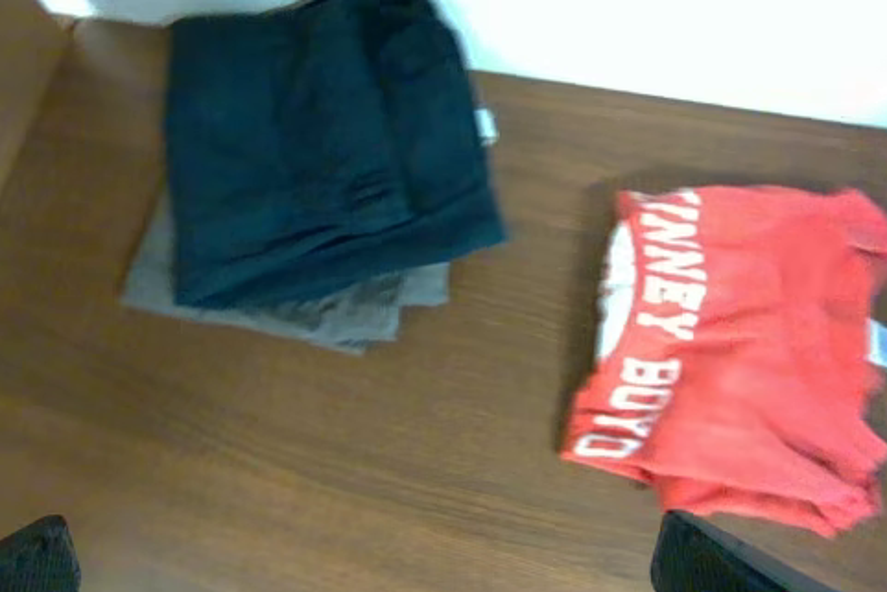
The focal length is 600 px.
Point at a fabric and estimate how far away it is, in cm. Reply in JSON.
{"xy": [723, 397], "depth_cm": 43.1}
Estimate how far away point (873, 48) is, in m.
0.448
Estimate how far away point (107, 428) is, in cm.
54.3
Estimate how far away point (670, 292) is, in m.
0.461
